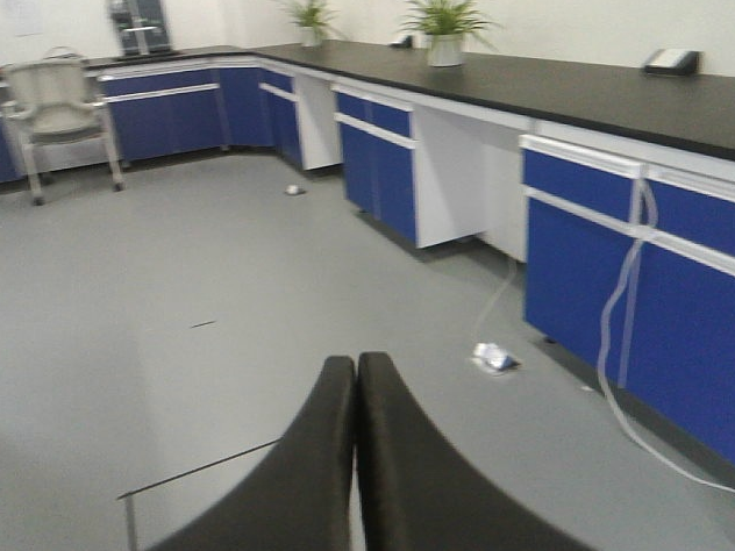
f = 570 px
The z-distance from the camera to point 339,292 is 2.28 m.
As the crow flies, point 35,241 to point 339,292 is 1.83 m.
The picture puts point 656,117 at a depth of 1.30 m.
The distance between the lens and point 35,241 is 3.02 m.
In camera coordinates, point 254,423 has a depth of 1.62 m.
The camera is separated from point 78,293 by 2.44 m.
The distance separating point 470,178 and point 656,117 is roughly 1.10 m.
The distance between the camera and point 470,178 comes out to 2.37 m.
